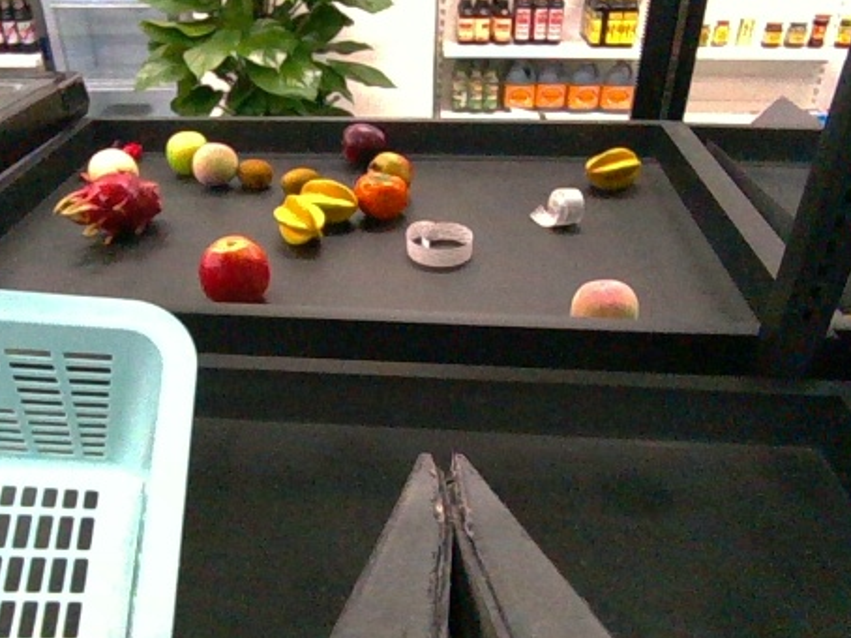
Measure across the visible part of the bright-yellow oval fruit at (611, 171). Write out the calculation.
Actual size ≈ 9.2 cm
Endpoints: (591, 181), (638, 158)
Apparent size = √((638 - 591)² + (181 - 158)²) = 52 px
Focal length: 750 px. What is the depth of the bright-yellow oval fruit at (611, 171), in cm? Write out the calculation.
Distance from the camera = focal length · actual size / apparent size = 750 · 9.2 / 52 = 132.7 cm
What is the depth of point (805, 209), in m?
0.724
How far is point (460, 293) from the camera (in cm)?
105.5
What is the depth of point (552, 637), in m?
0.068
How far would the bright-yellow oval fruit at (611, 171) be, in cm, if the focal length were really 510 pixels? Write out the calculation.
Distance from the camera = focal length · actual size / apparent size = 510 · 9.2 / 52 = 90.2 cm
